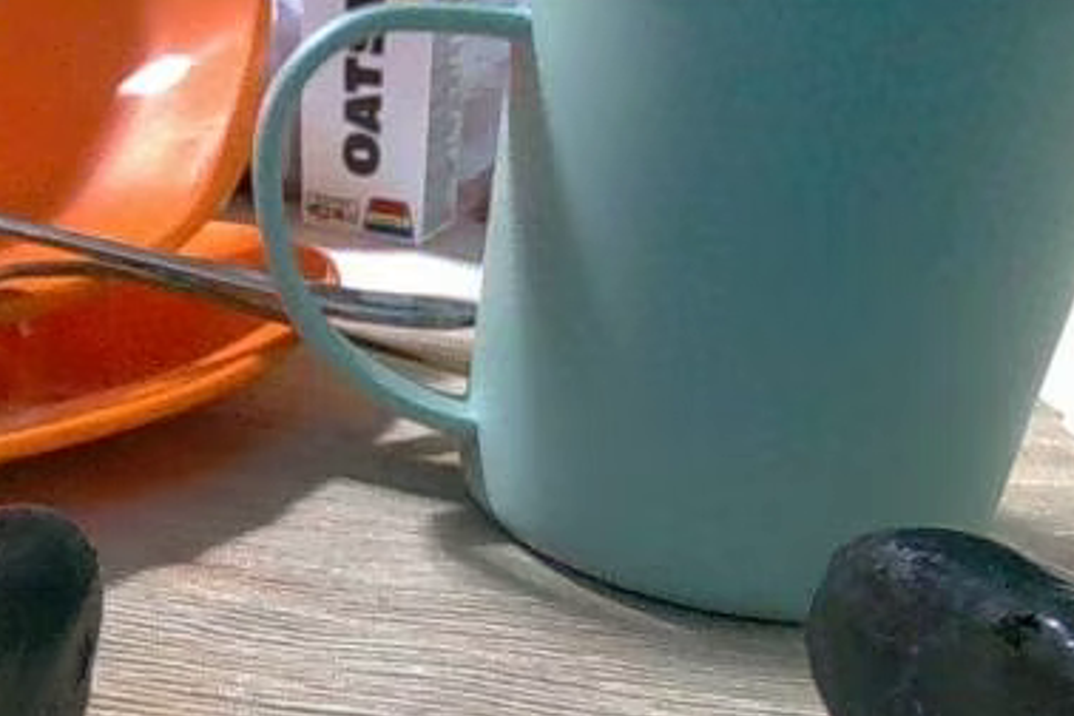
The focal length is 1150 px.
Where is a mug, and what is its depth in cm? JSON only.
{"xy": [816, 143], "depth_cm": 12.8}
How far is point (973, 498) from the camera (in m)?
0.150
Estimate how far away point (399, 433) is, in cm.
20.0
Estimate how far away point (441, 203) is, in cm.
39.2
